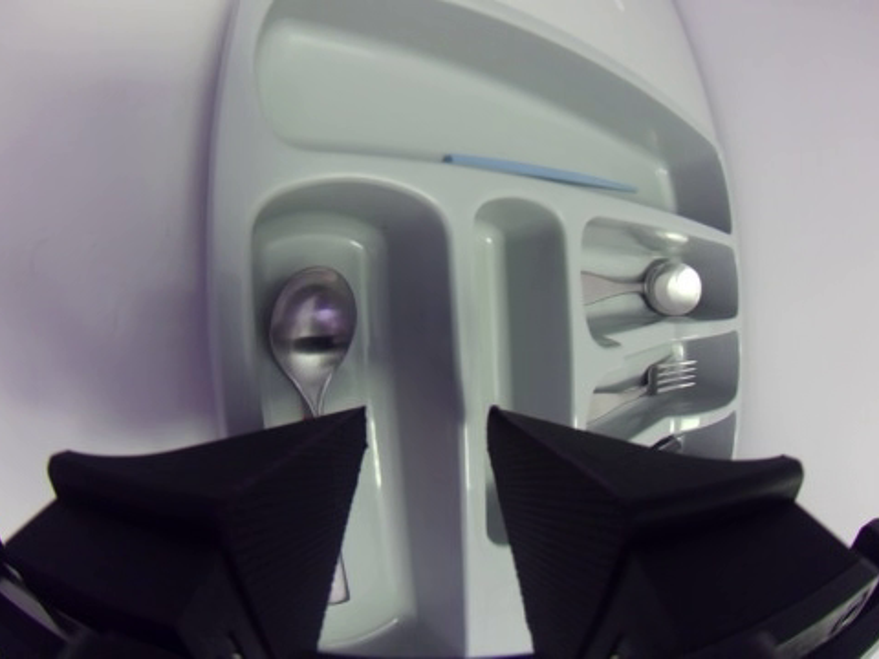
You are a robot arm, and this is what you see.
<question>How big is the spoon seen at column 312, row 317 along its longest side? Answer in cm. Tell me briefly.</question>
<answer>It measures roughly 3.7cm.</answer>
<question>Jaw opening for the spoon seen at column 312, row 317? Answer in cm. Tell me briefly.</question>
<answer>It's about 2.5cm across.</answer>
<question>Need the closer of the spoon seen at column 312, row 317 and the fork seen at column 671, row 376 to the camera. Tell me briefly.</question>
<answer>That would be the spoon.</answer>
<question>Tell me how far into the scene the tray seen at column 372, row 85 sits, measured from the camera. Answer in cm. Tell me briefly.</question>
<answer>15.2cm from the camera.</answer>
